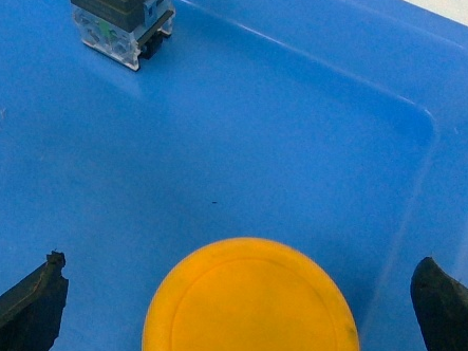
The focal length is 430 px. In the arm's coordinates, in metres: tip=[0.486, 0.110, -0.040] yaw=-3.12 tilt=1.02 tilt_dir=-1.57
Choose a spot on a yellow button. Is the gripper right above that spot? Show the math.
Yellow button: pixel (249, 330)
Where the gripper would land: (235, 277)
Error right in the image ≈ 0.001 m
Error up in the image ≈ -0.015 m
Image right, in the arm's axes = (cos(yaw), sin(yaw)) = (cos(-3.12), sin(-3.12)) = (-1.000, -0.022)
Image up, in the arm's axes = (-sin(yaw), cos(yaw)) = (0.022, -1.000)
Move = error right × image right + error up × image up = 0.001 × (-1.000, -0.022) + (-0.015) × (0.022, -1.000) = (-0.001, 0.015) m
New position = tip + move = (0.486, 0.110) + (-0.001, 0.015) = (0.485, 0.125) m
Length of the move = √((-0.001)² + 0.015²) = 0.015 m
Lined up (within 0.02 m)? 0.015 < 0.02, so yes
